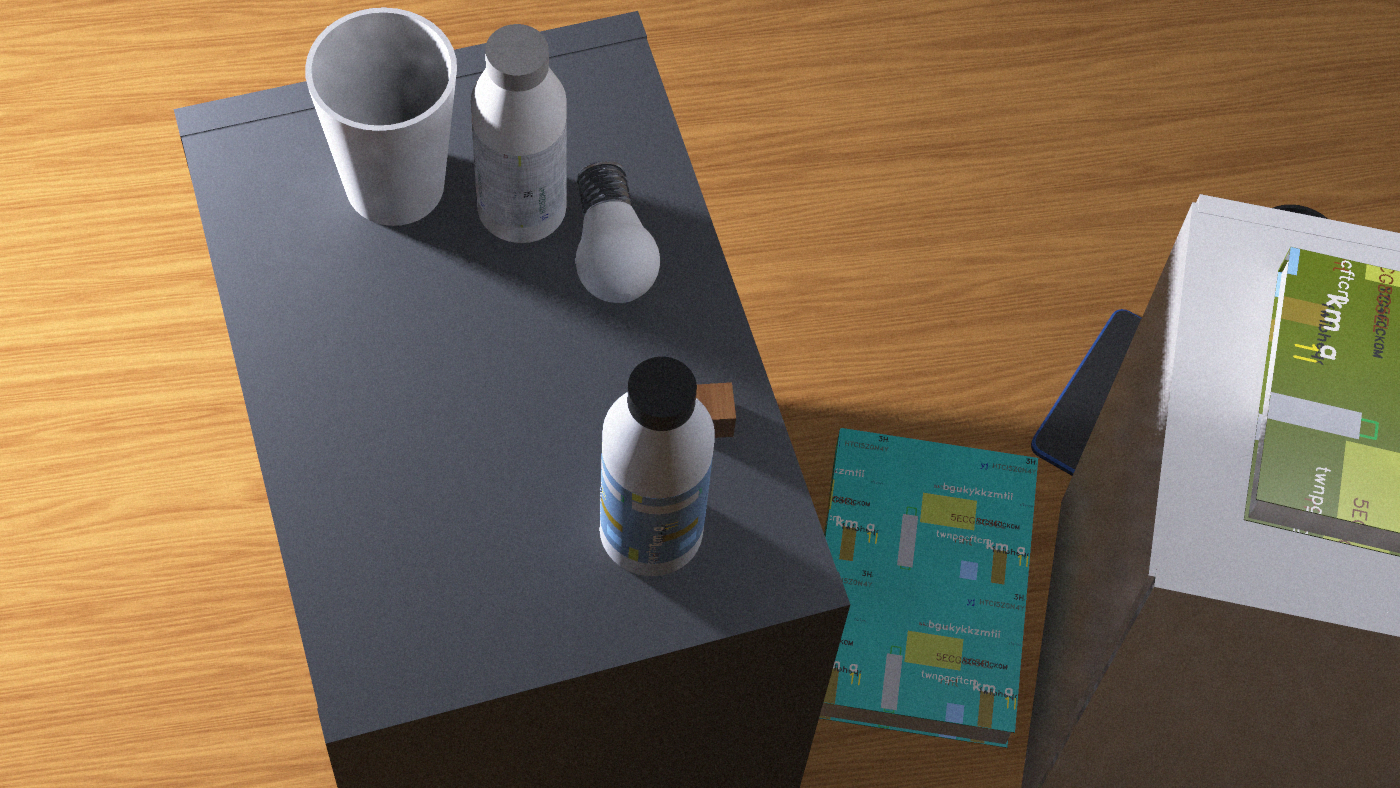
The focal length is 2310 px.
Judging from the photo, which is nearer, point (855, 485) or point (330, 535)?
point (330, 535)

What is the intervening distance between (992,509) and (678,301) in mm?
484

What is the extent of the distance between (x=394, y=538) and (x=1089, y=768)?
0.519 meters

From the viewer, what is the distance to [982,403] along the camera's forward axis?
1681 mm

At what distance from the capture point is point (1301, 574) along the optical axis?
1.196 metres

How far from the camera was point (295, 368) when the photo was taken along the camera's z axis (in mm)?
1163

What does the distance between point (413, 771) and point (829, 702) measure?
1.495 feet

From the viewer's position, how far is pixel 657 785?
4.183ft

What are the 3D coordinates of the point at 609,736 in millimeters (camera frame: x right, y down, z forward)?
(-46, 175, 1180)

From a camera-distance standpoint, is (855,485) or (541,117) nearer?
(541,117)

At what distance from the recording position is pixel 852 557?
1.584m

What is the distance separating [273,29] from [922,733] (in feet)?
2.450

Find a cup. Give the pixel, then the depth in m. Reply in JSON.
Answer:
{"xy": [385, 89], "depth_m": 1.188}

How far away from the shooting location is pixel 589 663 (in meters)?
1.096

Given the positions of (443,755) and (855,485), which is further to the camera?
(855,485)

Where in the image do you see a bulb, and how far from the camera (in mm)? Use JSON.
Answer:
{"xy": [613, 237], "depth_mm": 1158}

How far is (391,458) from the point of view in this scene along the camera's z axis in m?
1.142

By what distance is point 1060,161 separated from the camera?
1784 millimetres

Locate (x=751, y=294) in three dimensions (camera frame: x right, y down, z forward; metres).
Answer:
(0.038, -0.074, 1.714)
